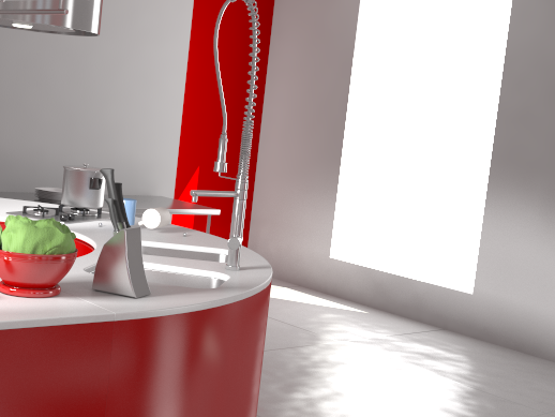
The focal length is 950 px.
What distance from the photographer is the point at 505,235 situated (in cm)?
651

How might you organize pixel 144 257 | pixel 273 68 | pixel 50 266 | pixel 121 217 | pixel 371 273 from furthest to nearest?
1. pixel 273 68
2. pixel 371 273
3. pixel 144 257
4. pixel 121 217
5. pixel 50 266

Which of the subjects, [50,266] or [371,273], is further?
[371,273]

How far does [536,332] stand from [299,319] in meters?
1.59

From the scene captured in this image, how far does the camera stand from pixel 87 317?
226cm

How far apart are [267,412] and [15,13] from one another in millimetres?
2661

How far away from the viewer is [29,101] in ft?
21.2

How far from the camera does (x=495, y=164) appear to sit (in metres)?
6.57

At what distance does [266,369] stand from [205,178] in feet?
9.88

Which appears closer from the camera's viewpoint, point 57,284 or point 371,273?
point 57,284

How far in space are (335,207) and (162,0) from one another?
2.12m

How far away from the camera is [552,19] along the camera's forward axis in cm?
627

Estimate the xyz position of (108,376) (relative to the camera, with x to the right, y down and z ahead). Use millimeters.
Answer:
(-415, 414, 2331)

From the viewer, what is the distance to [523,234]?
6402mm

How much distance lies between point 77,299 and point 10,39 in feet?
14.1

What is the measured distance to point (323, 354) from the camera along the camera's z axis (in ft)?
18.8

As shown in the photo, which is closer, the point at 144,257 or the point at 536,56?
the point at 144,257

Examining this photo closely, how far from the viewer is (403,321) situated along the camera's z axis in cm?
699

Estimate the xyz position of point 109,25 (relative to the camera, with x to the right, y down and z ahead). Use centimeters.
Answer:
(-120, -131, 680)

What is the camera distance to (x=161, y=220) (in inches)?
147

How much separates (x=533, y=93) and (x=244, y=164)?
3793 mm

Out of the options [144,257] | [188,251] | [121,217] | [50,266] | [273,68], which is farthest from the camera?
[273,68]

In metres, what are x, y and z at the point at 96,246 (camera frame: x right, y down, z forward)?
(-0.63, 0.13, 3.30)
